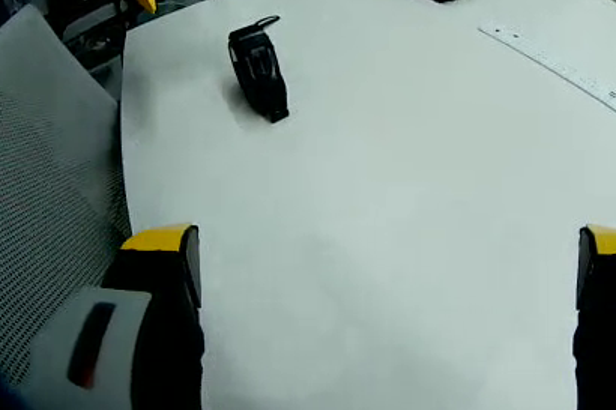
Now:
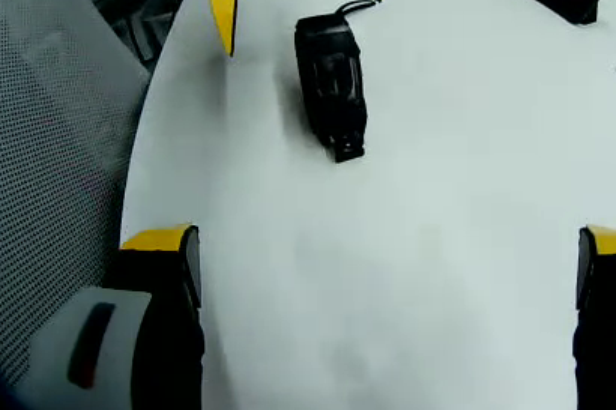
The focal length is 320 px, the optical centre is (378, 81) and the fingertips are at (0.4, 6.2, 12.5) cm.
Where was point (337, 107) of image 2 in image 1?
[266, 84]
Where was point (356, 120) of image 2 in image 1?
[281, 93]
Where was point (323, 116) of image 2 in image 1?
[260, 95]
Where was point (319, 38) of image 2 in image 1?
[246, 40]
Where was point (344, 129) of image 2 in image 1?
[274, 99]
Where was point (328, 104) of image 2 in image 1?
[260, 83]
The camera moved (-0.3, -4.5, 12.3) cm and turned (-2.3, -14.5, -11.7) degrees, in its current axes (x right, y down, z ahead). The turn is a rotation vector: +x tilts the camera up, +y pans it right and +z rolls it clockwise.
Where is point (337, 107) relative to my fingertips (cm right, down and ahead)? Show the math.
Match in image 1: (266, 84)
Lens distortion: small
Corrected for the turn = (266, 84) rotated by (2.3, 14.5, 11.7) degrees = (353, 58)
Disparity in y = 58 - 107 = -49 px
Pixels from centre = 58 - 81 = -23 px
Depth = (focal length × move down - pixels from centre × move ahead) / disparity = (320 × (-4.5) - (-23) × 12.3) / (-49) = (-1440 - (-282.9)) / (-49) = -1157.1 / (-49) = 23.6 cm
Right of the camera = (x - centre x) × depth / focal length = (337 - 378) × 23.6 / 320 = -3.0 cm
Down from the camera = (y - centre y) × depth / focal length = (107 - 81) × 23.6 / 320 = 1.9 cm
Offset = (right, down, depth) - fingertips = (-3.0, 1.9, 23.6) - (0.4, 6.2, 12.5) = (-3.4, -4.3, 11.1) cm
Between the fingers? no
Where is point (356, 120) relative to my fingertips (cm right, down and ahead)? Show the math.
Match in image 1: (281, 93)
Lens distortion: small
Corrected for the turn = (281, 93) rotated by (2.3, 14.5, 11.7) degrees = (365, 69)
Disparity in y = 69 - 120 = -51 px
Pixels from centre = 69 - 81 = -12 px
Depth = (focal length × move down - pixels from centre × move ahead) / disparity = (320 × (-4.5) - (-12) × 12.3) / (-51) = (-1440 - (-147.6)) / (-51) = -1292.4 / (-51) = 25.3 cm
Right of the camera = (x - centre x) × depth / focal length = (356 - 378) × 25.3 / 320 = -1.7 cm
Down from the camera = (y - centre y) × depth / focal length = (120 - 81) × 25.3 / 320 = 3.1 cm
Offset = (right, down, depth) - fingertips = (-1.7, 3.1, 25.3) - (0.4, 6.2, 12.5) = (-2.1, -3.1, 12.8) cm
Between the fingers? no
